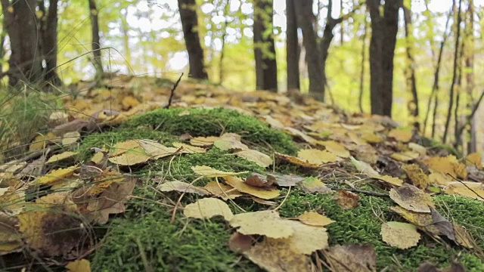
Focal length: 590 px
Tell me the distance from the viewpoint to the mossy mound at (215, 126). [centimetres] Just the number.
82.0
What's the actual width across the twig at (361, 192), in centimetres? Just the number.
0.3
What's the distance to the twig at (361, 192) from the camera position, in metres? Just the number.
0.647
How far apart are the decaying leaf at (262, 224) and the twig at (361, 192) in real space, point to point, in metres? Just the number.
0.154
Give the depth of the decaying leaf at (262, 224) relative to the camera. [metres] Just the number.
0.544
